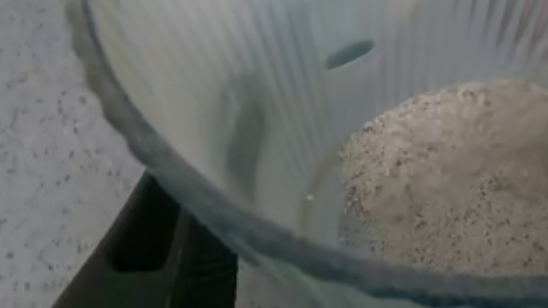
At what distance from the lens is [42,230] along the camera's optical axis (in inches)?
10.96

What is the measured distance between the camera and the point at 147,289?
8.0 cm

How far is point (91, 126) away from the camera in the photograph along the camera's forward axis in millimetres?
301

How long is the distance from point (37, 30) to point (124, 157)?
10.2 cm

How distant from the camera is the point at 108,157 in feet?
0.954

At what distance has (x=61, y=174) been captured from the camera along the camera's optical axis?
291 mm

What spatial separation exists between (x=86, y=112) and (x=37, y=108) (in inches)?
1.00

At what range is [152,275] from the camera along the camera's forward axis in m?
0.082

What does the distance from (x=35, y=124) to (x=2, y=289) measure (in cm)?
8.3

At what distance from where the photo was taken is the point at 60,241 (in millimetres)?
275

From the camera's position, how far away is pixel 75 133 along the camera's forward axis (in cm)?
30.0

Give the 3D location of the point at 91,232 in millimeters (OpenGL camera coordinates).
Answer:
(-81, -35, -275)

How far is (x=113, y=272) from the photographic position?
83 millimetres

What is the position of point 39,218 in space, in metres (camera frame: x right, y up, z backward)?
(-0.105, -0.029, -0.282)

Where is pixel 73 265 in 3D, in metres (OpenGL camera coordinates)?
(-0.086, -0.049, -0.269)
